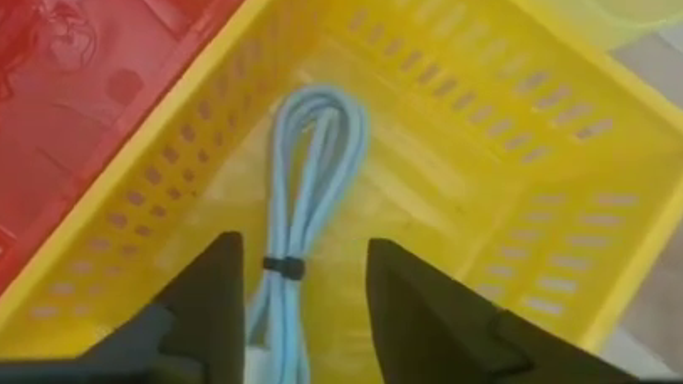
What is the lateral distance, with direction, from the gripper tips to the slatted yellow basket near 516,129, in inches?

2.7 in right

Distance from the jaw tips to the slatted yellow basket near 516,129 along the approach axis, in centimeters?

7.2 cm

